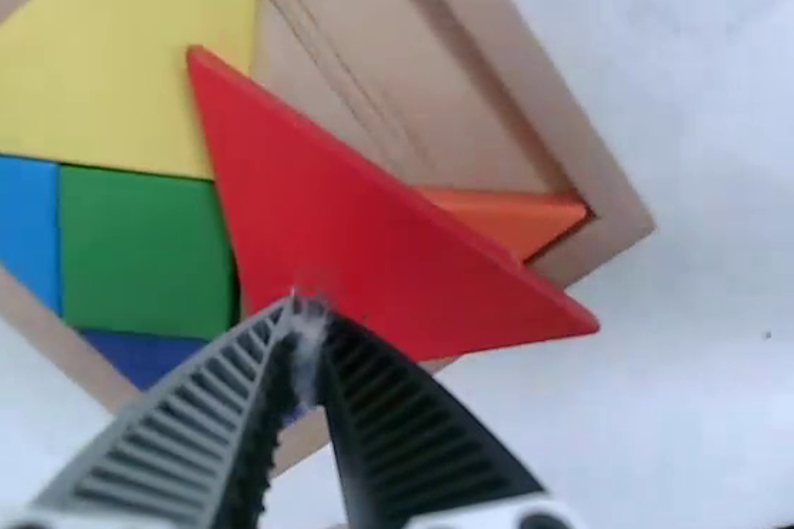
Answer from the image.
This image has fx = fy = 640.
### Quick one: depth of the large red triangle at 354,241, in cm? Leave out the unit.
12.7

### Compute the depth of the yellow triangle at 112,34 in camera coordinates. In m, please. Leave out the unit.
0.120

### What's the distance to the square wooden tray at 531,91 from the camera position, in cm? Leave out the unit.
12.8

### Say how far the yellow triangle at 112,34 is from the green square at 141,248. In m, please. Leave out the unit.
0.042

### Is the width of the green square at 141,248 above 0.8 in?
yep

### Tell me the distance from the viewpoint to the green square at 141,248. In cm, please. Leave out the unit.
13.3

